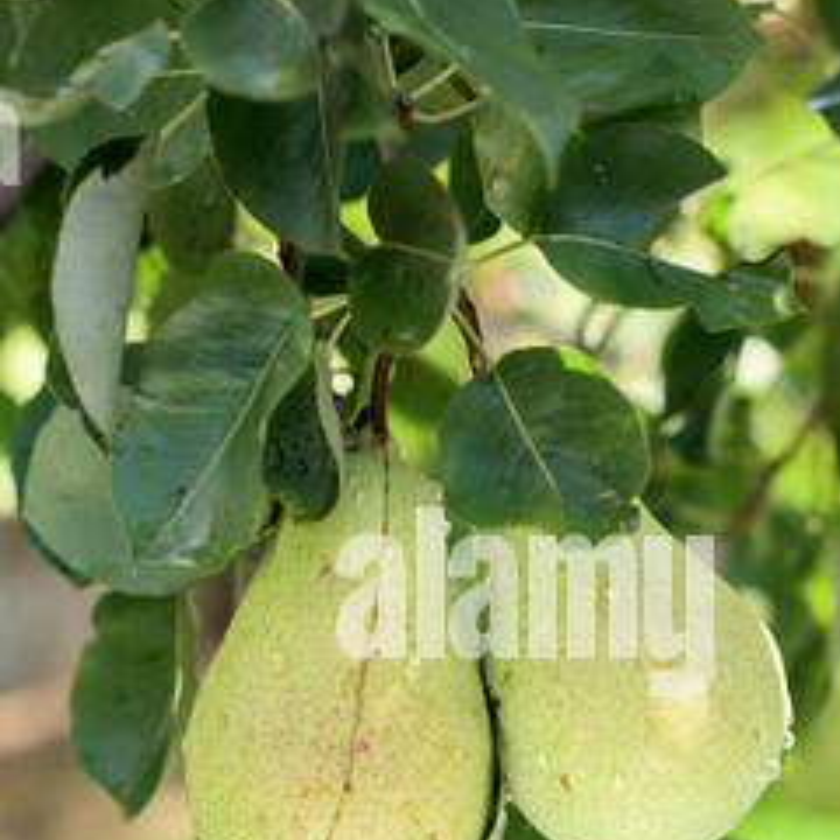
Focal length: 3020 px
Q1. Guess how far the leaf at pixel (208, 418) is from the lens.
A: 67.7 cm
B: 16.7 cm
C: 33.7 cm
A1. A: 67.7 cm

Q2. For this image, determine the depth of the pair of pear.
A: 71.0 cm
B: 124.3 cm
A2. A: 71.0 cm

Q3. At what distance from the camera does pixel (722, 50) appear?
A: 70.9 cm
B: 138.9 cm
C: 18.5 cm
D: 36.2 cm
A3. A: 70.9 cm

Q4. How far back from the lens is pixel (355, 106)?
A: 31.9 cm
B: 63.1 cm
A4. B: 63.1 cm

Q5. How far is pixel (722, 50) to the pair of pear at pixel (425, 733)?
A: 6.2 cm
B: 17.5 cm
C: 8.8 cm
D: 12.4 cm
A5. B: 17.5 cm

